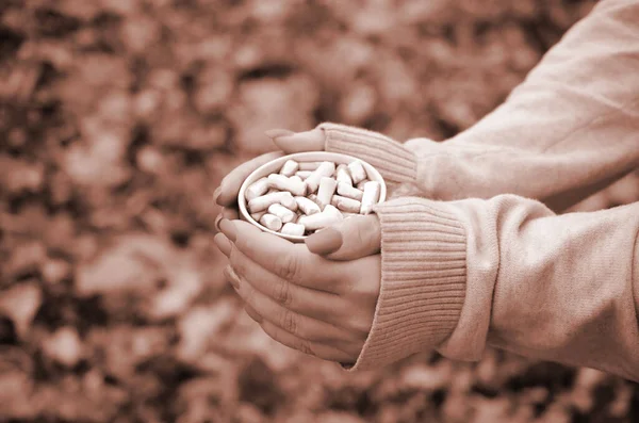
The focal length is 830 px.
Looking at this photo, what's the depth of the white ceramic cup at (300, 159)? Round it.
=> ~0.51 m
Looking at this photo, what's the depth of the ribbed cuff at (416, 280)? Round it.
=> ~0.43 m
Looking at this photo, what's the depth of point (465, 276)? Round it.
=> ~0.44 m
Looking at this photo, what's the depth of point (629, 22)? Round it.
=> ~0.56 m
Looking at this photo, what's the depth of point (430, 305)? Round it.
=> ~0.43 m
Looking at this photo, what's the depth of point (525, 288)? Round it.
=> ~0.43 m
